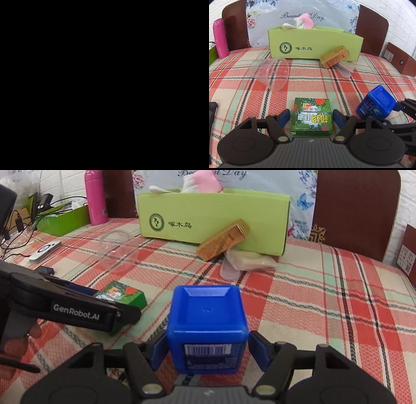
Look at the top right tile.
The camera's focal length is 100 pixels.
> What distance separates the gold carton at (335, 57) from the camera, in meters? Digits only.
0.24
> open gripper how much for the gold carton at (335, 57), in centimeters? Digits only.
4
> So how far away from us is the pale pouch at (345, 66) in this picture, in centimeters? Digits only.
25
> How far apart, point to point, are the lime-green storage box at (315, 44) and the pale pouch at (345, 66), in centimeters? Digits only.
10
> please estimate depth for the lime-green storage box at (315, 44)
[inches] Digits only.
10
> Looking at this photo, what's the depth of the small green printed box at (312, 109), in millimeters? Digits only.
142
